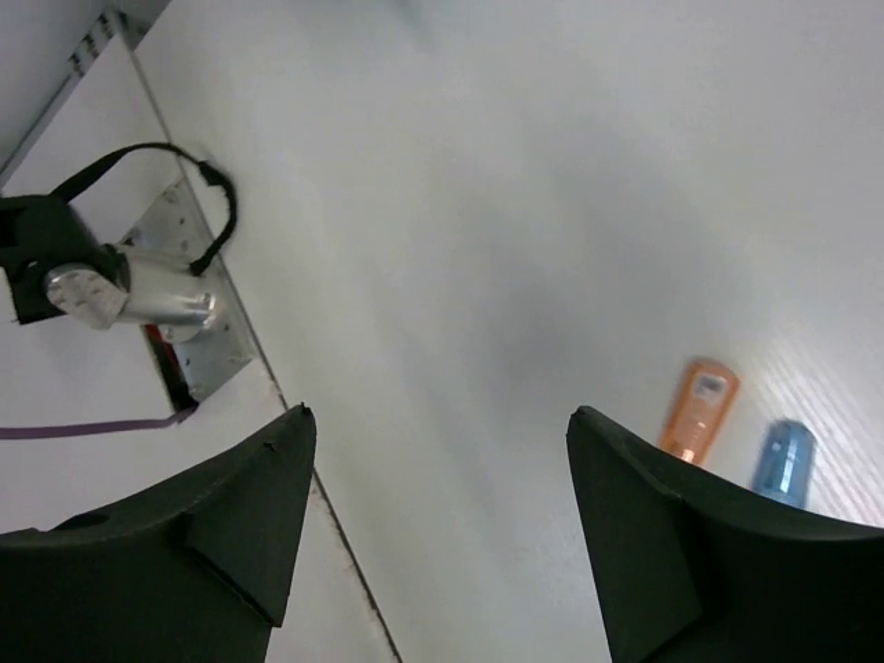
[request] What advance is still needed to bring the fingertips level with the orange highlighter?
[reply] approximately 9.5 cm
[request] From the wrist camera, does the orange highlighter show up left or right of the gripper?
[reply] right
